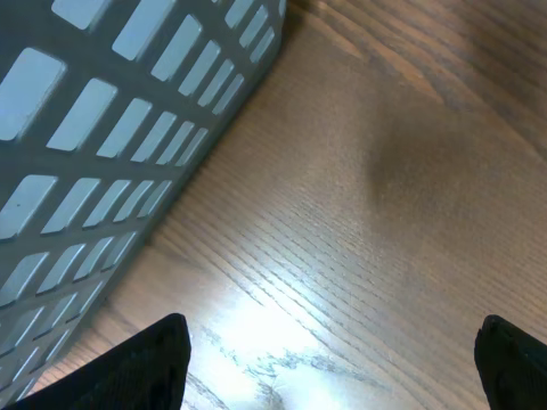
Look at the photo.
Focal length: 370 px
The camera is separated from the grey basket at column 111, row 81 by 0.12 metres.
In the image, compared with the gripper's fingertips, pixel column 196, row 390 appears lower.
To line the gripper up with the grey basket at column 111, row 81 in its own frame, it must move 0.06 metres up.
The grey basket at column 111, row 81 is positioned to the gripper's left.
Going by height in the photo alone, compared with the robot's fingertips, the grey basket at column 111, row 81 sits higher.
